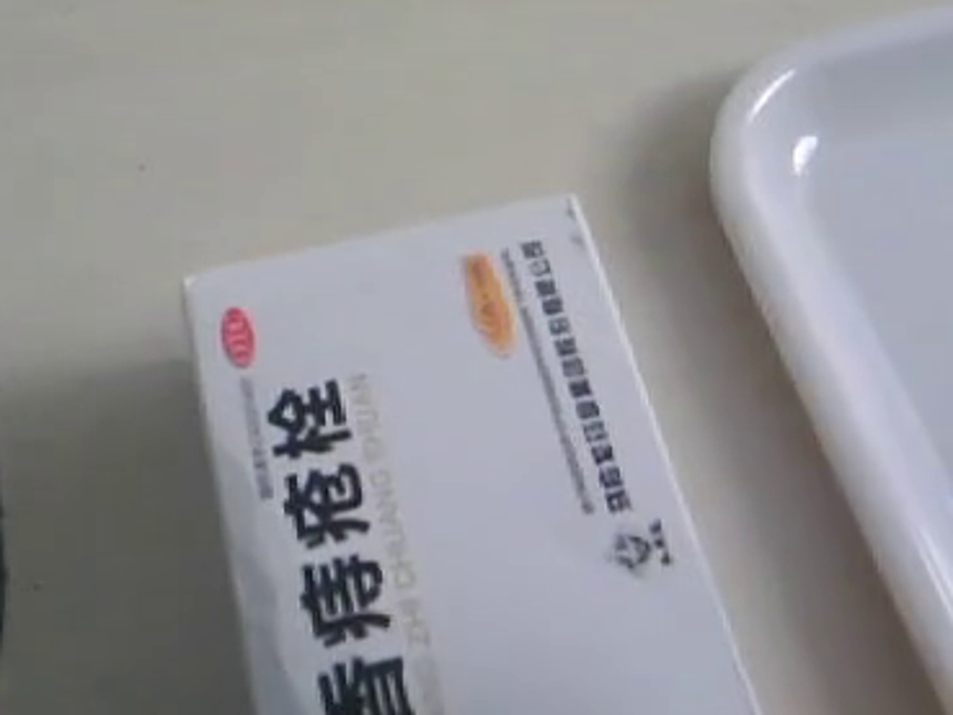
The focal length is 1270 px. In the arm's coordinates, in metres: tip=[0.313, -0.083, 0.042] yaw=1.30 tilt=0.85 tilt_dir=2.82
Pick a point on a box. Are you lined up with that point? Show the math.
Box: pixel (458, 574)
Spot straight below the gripper: (504, 597)
Gap right in the image: about -0.005 m
Gap up in the image: about 0.003 m
Image right, in the arm's axes = (cos(yaw), sin(yaw)) = (cos(1.30), sin(1.30)) = (0.267, 0.964)
Image up, in the arm's axes = (-sin(yaw), cos(yaw)) = (-0.964, 0.267)
Move = gap right * image right + gap up * image up = -0.005 * (0.267, 0.964) + 0.003 * (-0.964, 0.267) = (-0.004, -0.004) m
Goal = tip + move = (0.313, -0.083) + (-0.004, -0.004) = (0.309, -0.087) m
Length of the move = sqrt((-0.004)^2 + (-0.004)^2) = 0.006 m
Lined up (within 0.02 m)? 0.006 < 0.02, so yes
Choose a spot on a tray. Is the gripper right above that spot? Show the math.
Tray: pixel (817, 236)
Spot straight below the gripper: (504, 597)
Gap right in the image: about 0.059 m
Gap up in the image: about 0.073 m
Image right, in the arm's axes = (cos(yaw), sin(yaw)) = (cos(1.30), sin(1.30)) = (0.267, 0.964)
Image up, in the arm's axes = (-sin(yaw), cos(yaw)) = (-0.964, 0.267)
Move = gap right * image right + gap up * image up = 0.059 * (0.267, 0.964) + 0.073 * (-0.964, 0.267) = (-0.055, 0.076) m
Goal = tip + move = (0.313, -0.083) + (-0.055, 0.076) = (0.258, -0.007) m
Length of the move = sqrt((-0.055)^2 + 0.076^2) = 0.094 m
Lined up (within 0.02 m)? 0.094 >= 0.02, so no
